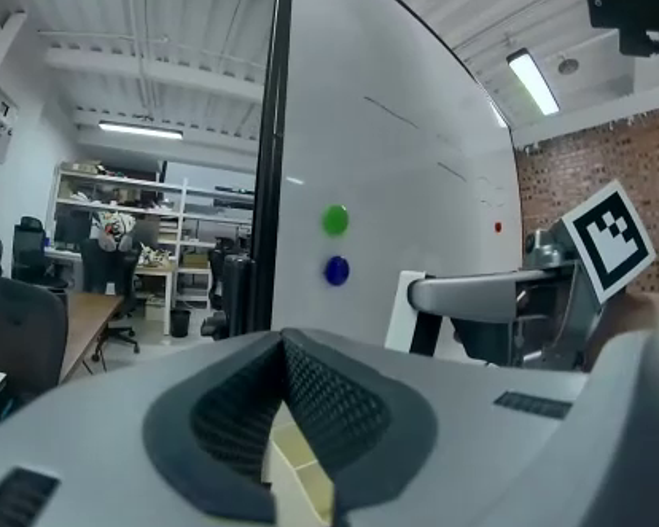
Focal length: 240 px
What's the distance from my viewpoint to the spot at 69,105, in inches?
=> 68.8 inches
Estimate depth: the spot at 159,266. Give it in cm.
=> 245.6 centimeters
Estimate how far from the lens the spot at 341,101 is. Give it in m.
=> 0.248 meters
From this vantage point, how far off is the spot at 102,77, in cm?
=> 149.2 centimeters
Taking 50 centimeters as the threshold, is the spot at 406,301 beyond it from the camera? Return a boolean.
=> false
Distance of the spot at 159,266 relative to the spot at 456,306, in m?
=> 3.095 meters
